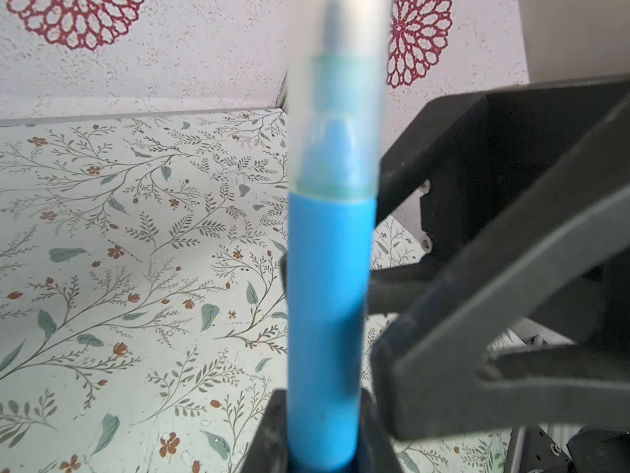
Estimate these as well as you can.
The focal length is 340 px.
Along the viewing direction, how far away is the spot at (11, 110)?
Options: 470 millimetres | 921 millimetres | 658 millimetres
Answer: 470 millimetres
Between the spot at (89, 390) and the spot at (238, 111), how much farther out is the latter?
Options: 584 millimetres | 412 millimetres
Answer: 412 millimetres
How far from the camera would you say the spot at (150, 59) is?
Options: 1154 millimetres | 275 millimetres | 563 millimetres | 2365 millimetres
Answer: 563 millimetres
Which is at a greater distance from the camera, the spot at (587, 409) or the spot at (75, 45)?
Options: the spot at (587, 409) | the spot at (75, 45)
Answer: the spot at (75, 45)
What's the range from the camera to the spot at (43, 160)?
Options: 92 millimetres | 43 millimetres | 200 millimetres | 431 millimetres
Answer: 431 millimetres
